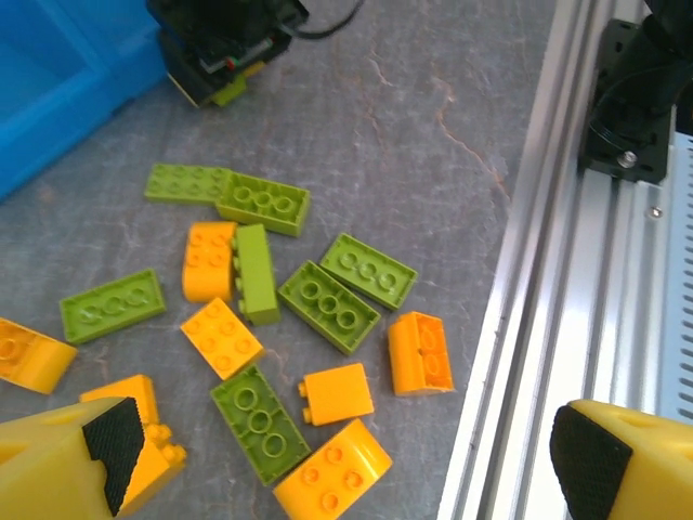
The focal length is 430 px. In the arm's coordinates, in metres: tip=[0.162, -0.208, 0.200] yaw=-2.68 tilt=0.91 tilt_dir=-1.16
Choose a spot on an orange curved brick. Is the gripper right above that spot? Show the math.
Orange curved brick: at (330, 471)
Spot straight below the gripper: (334, 450)
Error right in the image ≈ -0.002 m
Error up in the image ≈ -0.010 m
Image right, in the arm's axes = (cos(yaw), sin(yaw)) = (cos(-2.68), sin(-2.68)) = (-0.895, -0.445)
Image up, in the arm's axes = (-sin(yaw), cos(yaw)) = (0.445, -0.895)
Move = error right × image right + error up × image up = -0.002 × (-0.895, -0.445) + (-0.010) × (0.445, -0.895) = (-0.003, 0.010) m
New position = tip + move = (0.162, -0.208) + (-0.003, 0.010) = (0.159, -0.198) m
Length of the move = √((-0.003)² + 0.010²) = 0.010 m
Lined up (within 0.02 m)? 0.010 < 0.02, so yes
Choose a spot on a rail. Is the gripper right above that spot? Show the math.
Rail: at (563, 272)
Spot straight below the gripper: (334, 450)
Error right in the image ≈ 0.178 m
Error up in the image ≈ 0.126 m
Image right, in the arm's axes = (cos(yaw), sin(yaw)) = (cos(-2.68), sin(-2.68)) = (-0.895, -0.445)
Image up, in the arm's axes = (-sin(yaw), cos(yaw)) = (0.445, -0.895)
Move = error right × image right + error up × image up = 0.178 × (-0.895, -0.445) + 0.126 × (0.445, -0.895) = (-0.103, -0.192) m
New position = tip + move = (0.162, -0.208) + (-0.103, -0.192) = (0.059, -0.400) m
Length of the move = √((-0.103)² + (-0.192)²) = 0.218 m
Lined up (within 0.02 m)? 0.218 ≥ 0.02, so no
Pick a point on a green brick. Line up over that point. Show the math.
Green brick: at (261, 420)
Spot straight below the gripper: (334, 450)
Error right in the image ≈ -0.043 m
Error up in the image ≈ 0.018 m
Image right, in the arm's axes = (cos(yaw), sin(yaw)) = (cos(-2.68), sin(-2.68)) = (-0.895, -0.445)
Image up, in the arm's axes = (-sin(yaw), cos(yaw)) = (0.445, -0.895)
Move = error right × image right + error up × image up = -0.043 × (-0.895, -0.445) + 0.018 × (0.445, -0.895) = (0.046, 0.003) m
New position = tip + move = (0.162, -0.208) + (0.046, 0.003) = (0.208, -0.205) m
Length of the move = √(0.046² + 0.003²) = 0.046 m
Lined up to begin with (within 0.02 m)? 0.046 ≥ 0.02, so no
